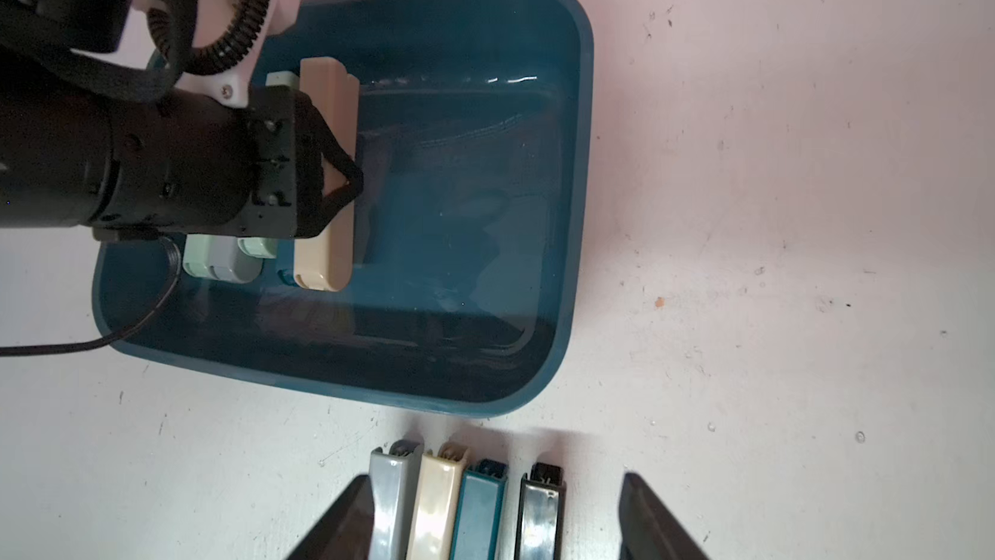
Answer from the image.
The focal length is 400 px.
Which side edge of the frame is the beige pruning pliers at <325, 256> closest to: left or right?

left

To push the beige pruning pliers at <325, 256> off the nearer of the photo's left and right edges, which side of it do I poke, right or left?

right

